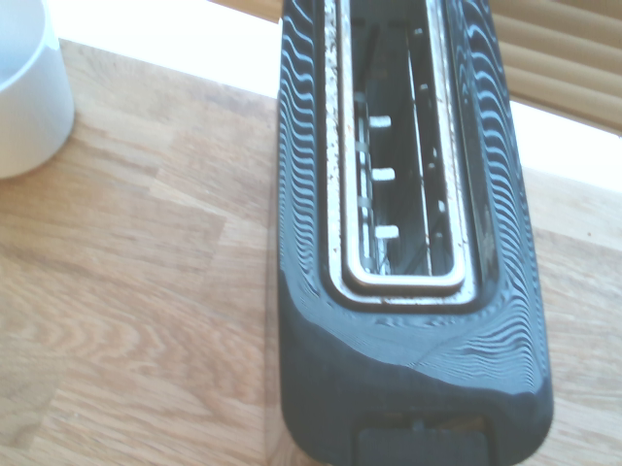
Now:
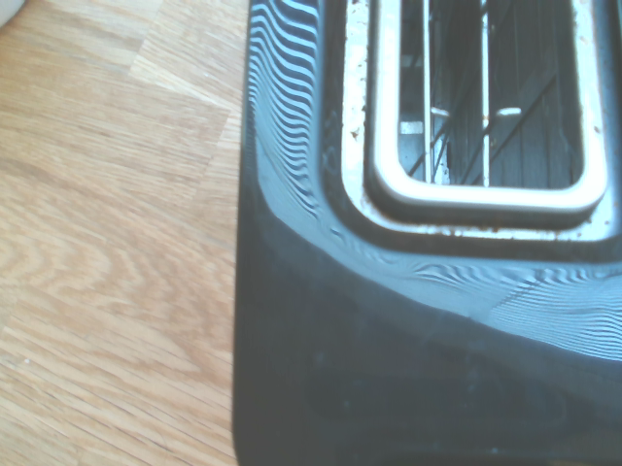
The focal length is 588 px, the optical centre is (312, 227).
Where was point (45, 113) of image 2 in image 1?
[84, 224]
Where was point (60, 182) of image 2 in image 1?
[98, 275]
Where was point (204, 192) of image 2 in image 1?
[209, 279]
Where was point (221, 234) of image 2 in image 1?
[224, 309]
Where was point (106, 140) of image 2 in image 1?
[132, 242]
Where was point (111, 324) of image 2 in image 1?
[142, 383]
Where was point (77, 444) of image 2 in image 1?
out of view
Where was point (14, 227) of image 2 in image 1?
[62, 312]
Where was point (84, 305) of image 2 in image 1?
[120, 369]
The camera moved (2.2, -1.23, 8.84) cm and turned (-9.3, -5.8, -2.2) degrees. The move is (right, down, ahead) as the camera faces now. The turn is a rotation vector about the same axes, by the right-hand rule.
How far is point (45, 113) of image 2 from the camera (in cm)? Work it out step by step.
Same point in image 1: (84, 224)
Lens distortion: small
Corrected for the turn = (84, 224) rotated by (9.3, 5.8, 2.2) degrees = (149, 122)
Disparity in x = 149 − 45 = 104 px
Pixels from centre = 149 − 312 = -163 px
Depth = (focal length × move right − pixels from centre × move ahead) / disparity = (588 × 2.2 − (-163) × 8.84) / 104 = (1293.6 − (-1440.92)) / 104 = 2734.52 / 104 = 26.3 cm
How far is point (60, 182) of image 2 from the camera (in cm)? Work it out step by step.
Same point in image 1: (98, 275)
Lens distortion: small
Corrected for the turn = (98, 275) rotated by (9.3, 5.8, 2.2) degrees = (163, 172)
Disparity in x = 163 − 60 = 103 px
Pixels from centre = 163 − 312 = -149 px
Depth = (focal length × move right − pixels from centre × move ahead) / disparity = (588 × 2.2 − (-149) × 8.84) / 103 = (1293.6 − (-1317.16)) / 103 = 2610.76 / 103 = 25.3 cm
